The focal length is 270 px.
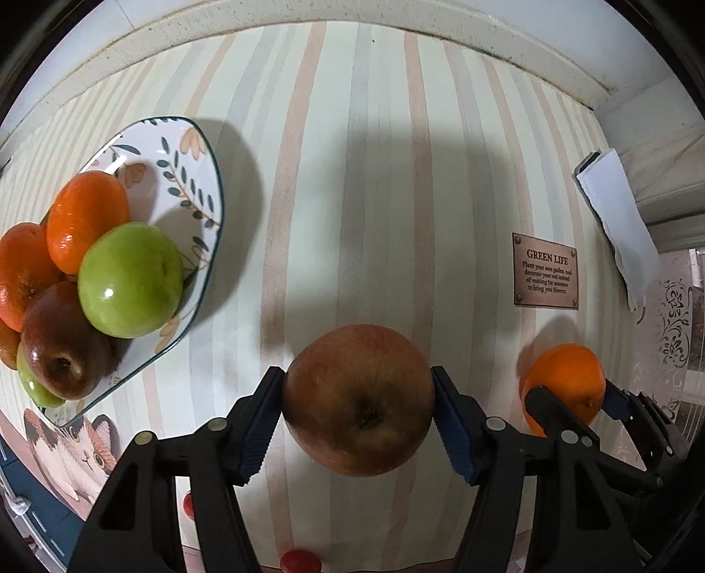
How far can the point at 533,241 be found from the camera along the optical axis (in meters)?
0.155

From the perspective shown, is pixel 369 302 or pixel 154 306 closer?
pixel 154 306

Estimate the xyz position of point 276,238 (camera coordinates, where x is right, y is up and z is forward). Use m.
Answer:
(-0.043, 0.033, 0.140)

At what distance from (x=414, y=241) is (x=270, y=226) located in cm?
8.0

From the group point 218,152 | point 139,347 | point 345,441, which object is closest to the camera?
point 345,441

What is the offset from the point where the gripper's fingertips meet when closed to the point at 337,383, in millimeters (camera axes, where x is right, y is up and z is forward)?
(-5, 7, -46)

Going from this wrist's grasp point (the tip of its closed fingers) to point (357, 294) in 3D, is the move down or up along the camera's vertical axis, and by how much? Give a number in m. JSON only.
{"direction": "up", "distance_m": 0.037}

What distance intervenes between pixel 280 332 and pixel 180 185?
10.6 cm

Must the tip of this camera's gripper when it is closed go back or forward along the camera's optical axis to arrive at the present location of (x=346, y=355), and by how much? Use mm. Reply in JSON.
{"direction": "back", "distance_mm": 40}

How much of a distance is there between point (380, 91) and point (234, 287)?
6.43 inches

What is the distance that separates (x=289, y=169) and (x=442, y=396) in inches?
5.56

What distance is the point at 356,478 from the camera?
0.140 meters

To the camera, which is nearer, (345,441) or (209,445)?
(209,445)

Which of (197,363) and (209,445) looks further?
(197,363)

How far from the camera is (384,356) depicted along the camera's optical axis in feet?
0.300

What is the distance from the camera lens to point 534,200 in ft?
0.514

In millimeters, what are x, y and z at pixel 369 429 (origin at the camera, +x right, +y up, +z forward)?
(5, -42, 80)

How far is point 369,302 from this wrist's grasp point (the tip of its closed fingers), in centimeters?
3.7

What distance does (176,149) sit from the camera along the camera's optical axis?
117mm

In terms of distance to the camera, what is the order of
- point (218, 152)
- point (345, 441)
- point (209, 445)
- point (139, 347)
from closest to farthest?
point (209, 445), point (345, 441), point (139, 347), point (218, 152)

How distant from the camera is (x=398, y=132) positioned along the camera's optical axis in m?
0.148

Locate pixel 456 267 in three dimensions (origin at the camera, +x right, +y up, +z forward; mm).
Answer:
(59, 19, 149)

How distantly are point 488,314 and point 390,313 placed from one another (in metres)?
0.063

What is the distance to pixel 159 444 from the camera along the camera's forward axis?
0.199ft

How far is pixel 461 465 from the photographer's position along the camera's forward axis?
2.61 inches

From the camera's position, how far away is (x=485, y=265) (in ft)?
0.495

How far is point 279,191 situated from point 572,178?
0.240 metres
